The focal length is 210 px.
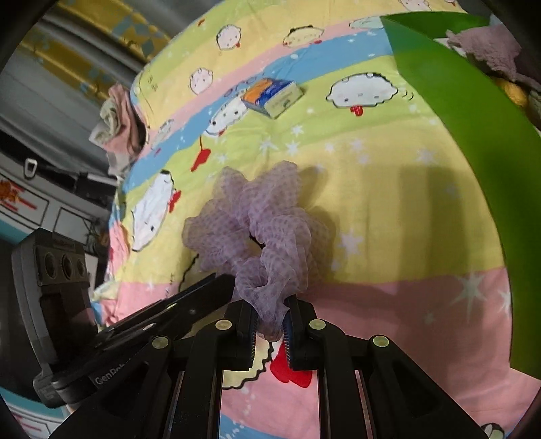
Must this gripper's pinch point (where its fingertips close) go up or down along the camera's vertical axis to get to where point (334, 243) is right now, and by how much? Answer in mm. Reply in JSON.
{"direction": "up", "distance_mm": 29}

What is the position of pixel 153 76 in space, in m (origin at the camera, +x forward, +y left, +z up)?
(0.421, 0.346, 0.464)

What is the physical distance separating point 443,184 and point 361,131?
81 millimetres

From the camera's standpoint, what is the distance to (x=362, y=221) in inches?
4.95

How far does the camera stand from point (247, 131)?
238mm

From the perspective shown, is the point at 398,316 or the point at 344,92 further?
the point at 344,92

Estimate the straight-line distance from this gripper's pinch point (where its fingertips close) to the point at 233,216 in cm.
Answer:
5.1

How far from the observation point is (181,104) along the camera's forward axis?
470mm

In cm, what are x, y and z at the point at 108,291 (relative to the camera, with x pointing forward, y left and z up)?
(30.7, 31.4, -11.8)

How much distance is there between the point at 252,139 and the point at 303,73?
0.13 metres

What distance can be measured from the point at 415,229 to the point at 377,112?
0.362 ft

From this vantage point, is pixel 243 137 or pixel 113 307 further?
pixel 113 307

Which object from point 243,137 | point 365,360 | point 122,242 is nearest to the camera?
point 365,360

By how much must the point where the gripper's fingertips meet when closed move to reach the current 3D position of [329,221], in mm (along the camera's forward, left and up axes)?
(10, -41, 43)

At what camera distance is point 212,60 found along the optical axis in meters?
0.38

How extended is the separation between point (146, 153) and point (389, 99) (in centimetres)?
58.7

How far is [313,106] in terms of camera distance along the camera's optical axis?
0.19 meters

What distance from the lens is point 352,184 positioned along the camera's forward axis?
139mm

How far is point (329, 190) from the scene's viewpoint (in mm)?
148

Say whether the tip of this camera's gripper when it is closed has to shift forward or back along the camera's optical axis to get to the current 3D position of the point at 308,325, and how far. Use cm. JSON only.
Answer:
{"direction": "back", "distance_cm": 5.5}

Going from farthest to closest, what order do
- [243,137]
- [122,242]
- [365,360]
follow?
[122,242], [243,137], [365,360]

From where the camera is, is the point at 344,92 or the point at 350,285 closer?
the point at 350,285

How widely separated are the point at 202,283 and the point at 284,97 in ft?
0.69

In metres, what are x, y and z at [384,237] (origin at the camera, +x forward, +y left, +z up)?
(0.114, -0.071, -0.004)

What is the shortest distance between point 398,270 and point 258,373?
0.372ft

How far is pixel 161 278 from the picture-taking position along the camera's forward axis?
24.4 cm

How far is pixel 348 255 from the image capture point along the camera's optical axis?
0.12 meters
